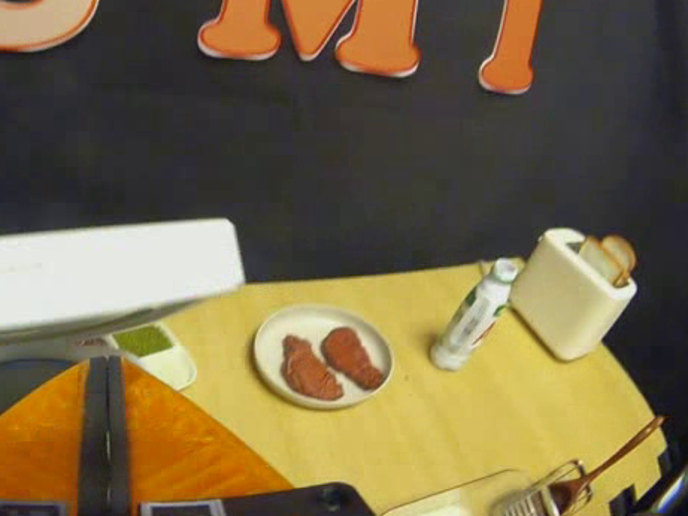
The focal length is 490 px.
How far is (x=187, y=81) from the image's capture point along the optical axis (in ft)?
2.001

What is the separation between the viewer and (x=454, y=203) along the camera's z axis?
0.978m

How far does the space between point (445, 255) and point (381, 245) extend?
0.191 metres

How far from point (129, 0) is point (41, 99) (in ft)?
0.704

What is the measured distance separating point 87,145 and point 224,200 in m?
0.251

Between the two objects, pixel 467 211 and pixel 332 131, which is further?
pixel 467 211

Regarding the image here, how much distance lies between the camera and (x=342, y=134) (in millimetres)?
770

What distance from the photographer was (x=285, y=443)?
542mm

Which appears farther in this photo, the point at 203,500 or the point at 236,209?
the point at 236,209

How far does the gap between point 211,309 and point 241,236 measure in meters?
0.186

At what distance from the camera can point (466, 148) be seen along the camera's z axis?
35.34 inches

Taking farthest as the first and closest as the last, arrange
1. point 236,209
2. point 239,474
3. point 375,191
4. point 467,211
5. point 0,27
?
point 467,211 → point 375,191 → point 236,209 → point 0,27 → point 239,474

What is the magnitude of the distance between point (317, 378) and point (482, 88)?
0.621 m

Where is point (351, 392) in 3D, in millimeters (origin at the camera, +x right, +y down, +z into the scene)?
(26, 203, 635)

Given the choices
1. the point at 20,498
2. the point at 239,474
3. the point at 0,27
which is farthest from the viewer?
the point at 0,27

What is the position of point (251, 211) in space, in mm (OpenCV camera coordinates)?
(-159, -91, 803)

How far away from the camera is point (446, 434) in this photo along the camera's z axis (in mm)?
612

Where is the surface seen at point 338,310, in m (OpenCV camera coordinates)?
(-0.005, 0.091, 0.742)

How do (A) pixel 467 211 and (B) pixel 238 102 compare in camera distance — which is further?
(A) pixel 467 211

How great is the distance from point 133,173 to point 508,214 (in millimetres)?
829

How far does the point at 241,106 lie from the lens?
66.9cm

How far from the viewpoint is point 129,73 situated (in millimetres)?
568

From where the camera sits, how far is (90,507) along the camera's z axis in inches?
2.95
